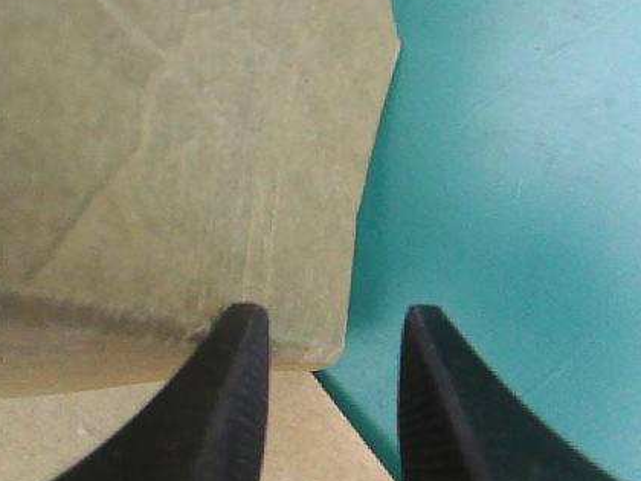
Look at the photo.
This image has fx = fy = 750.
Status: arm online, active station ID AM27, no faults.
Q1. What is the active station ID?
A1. The active station ID is AM27.

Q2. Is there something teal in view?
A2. Yes, there is a flat teal surface on the right.

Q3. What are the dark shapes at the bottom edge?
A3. Gripper fingers

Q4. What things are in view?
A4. A creased brown cardboard-like object, a flat teal surface, a tan surface at the bottom and two dark gripper fingers.

Q5. Relative to my fingertips, how far to the side is the teal-green cover at column 602, row 104? In cm, please. No need to be exact. Reply in plain English.
A5. Centering the tool tip on the teal-green cover at column 602, row 104 calls for a sideways translation of 8 cm to the right.

